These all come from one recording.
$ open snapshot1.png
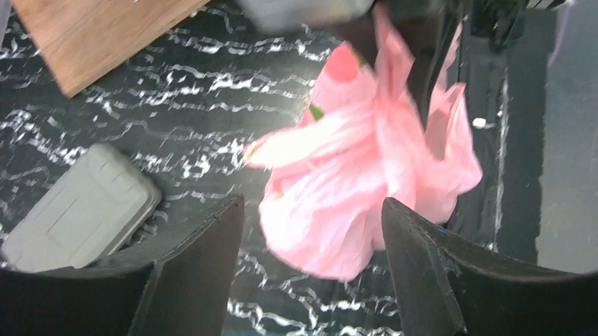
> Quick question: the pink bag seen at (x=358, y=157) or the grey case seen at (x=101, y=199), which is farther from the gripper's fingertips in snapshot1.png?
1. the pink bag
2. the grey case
2.
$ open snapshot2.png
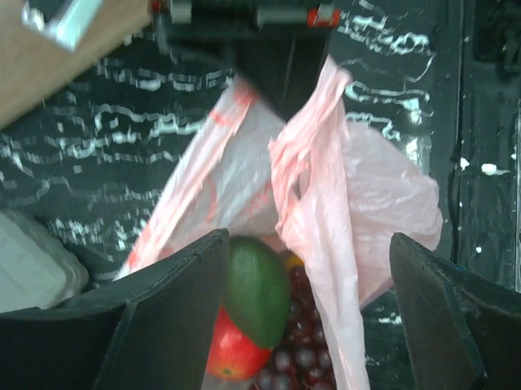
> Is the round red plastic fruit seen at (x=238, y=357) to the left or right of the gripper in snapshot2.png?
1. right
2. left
2.
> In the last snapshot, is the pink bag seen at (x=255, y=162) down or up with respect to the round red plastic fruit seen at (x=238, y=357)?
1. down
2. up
2.
